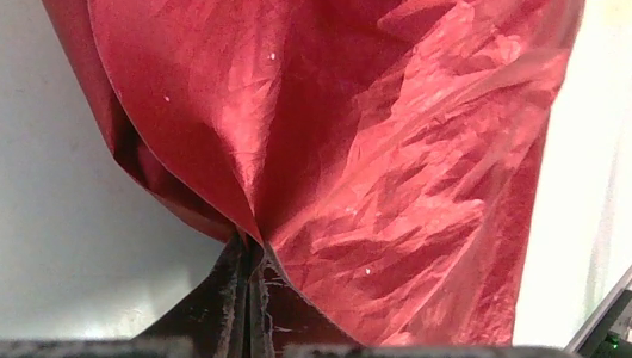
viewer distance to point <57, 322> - 114 mm.
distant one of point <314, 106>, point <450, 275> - Point <450, 275>.
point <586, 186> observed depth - 399 mm.
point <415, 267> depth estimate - 200 mm.
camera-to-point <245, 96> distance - 136 mm.
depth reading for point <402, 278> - 197 mm.
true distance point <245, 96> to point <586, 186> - 341 mm.
